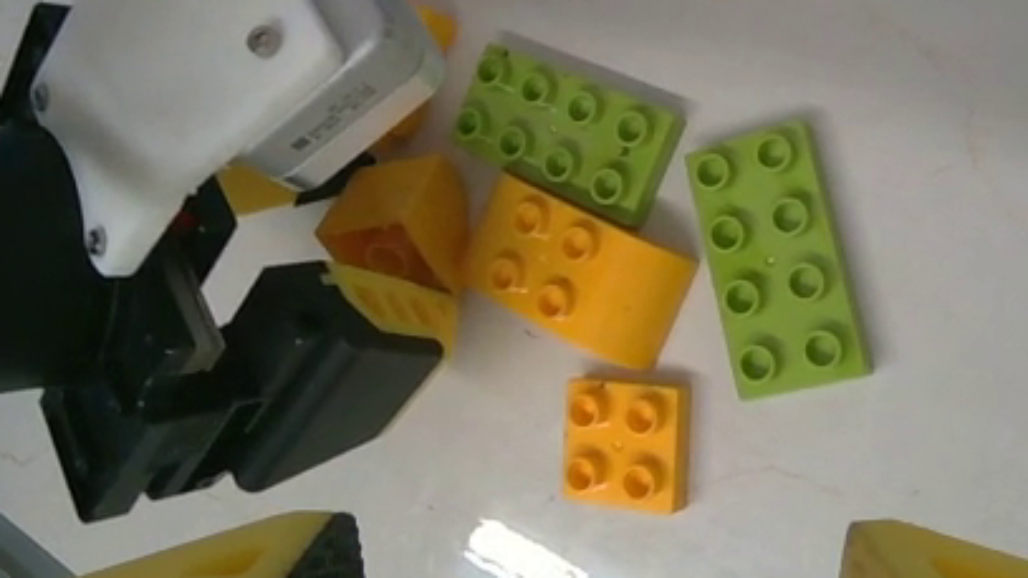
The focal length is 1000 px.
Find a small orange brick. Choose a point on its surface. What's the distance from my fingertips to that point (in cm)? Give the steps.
Where the fingertips would meet: pixel (597, 561), depth ≈ 9.4 cm
Small orange brick: pixel (627, 440), depth ≈ 25.3 cm
Ahead = object depth − fingertip depth = 25.3 − 9.4 = 15.9 cm
Right of the fingertips ≈ 1.0 cm
Down from the fingertips ≈ 2.6 cm
Distance = √(ahead² + right² + down²) = √(15.9² + 1.0² + 2.6²) = 16.1 cm
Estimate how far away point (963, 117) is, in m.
0.233
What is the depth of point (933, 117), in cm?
23.6
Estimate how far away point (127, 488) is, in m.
0.211
